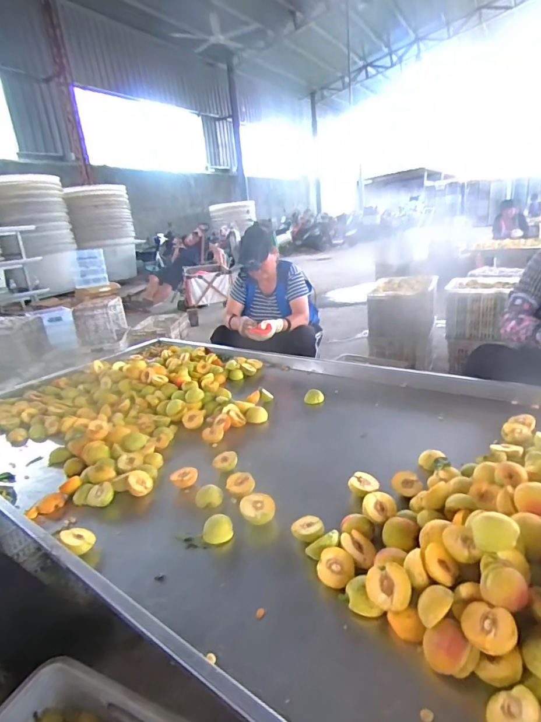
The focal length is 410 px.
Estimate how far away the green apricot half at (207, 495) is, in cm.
90.9
